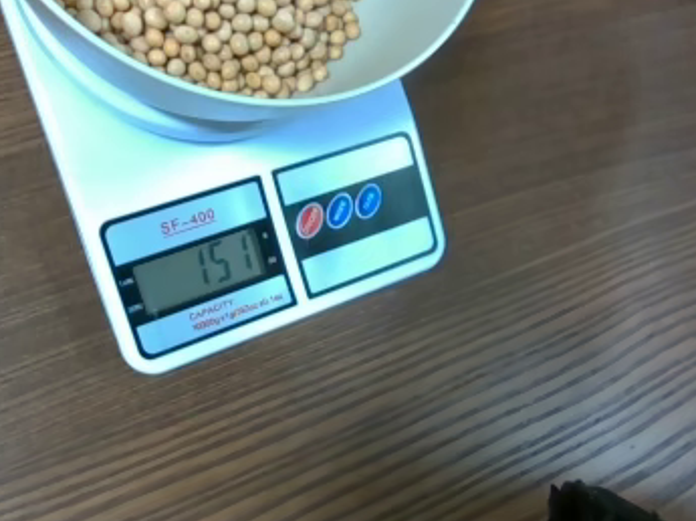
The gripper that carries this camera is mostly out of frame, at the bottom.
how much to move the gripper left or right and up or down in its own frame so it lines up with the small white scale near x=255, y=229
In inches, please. left by 0.2; down by 1.0
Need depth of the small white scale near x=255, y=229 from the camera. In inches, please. 10.4
